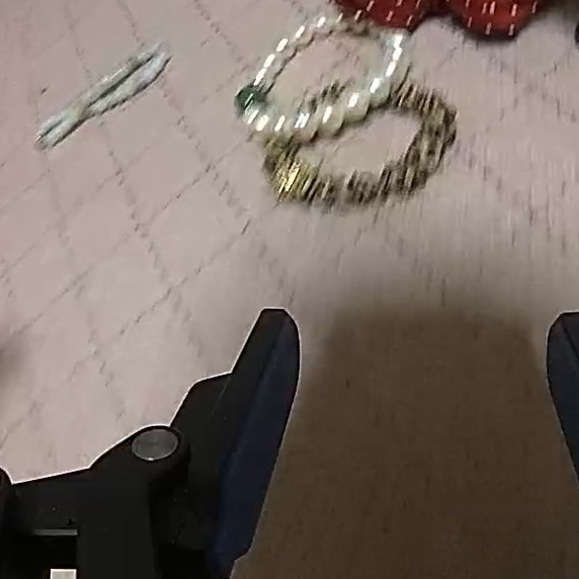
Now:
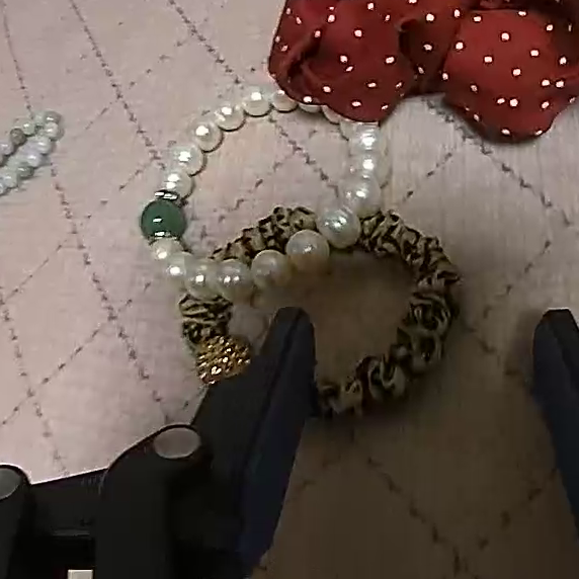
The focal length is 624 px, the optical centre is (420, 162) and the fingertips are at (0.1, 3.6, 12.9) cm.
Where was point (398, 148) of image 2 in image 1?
[419, 48]
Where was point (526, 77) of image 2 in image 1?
out of view
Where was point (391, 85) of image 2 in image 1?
[412, 3]
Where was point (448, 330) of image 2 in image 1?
[446, 147]
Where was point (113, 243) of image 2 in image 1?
[213, 121]
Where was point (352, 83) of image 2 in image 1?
[386, 1]
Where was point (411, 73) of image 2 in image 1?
out of view
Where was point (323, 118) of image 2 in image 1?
[368, 35]
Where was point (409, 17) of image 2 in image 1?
out of view
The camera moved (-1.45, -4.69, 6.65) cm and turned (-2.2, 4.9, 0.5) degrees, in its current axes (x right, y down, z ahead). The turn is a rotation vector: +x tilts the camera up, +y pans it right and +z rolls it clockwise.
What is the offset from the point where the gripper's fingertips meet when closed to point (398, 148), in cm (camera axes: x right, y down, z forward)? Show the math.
In image 1: (419, 48)
Lens distortion: small
Without the rotation = (419, 48) rotated by (2.2, -4.9, -0.5) degrees = (364, 23)
Shift in y = 23 - 148 = -125 px
Pixels from centre = 23 - 162 = -139 px
Depth = (focal length × move down - pixels from centre × move ahead) / shift = (624 × (-4.69) - (-139) × 6.65) / (-125) = (-2926.56 - (-924.35)) / (-125) = -2002.21 / (-125) = 16.0 cm
Right of the camera = (x - centre x) × depth / focal length = (398 - 420) × 16.0 / 624 = -0.6 cm
Down from the camera = (y - centre y) × depth / focal length = (148 - 162) × 16.0 / 624 = -0.4 cm
Offset = (right, down, depth) - fingertips = (-0.6, -0.4, 16.0) - (0.1, 3.6, 12.9) = (-0.7, -4.0, 3.1) cm
Between the fingers? no
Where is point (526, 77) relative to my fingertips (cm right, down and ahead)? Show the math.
In image 1: out of view, so can't triangulate
Depth ≈ 14.0 cm
Right of the camera = (x - centre x) × depth / focal length = (526 - 420) × 14.0 / 624 = 2.4 cm
Down from the camera = (y - centre y) × depth / focal length = (77 - 162) × 14.0 / 624 = -1.9 cm
Offset = (right, down, depth) - fingertips = (2.4, -1.9, 14.0) - (0.1, 3.6, 12.9) = (2.3, -5.5, 1.1) cm
Between the fingers? no
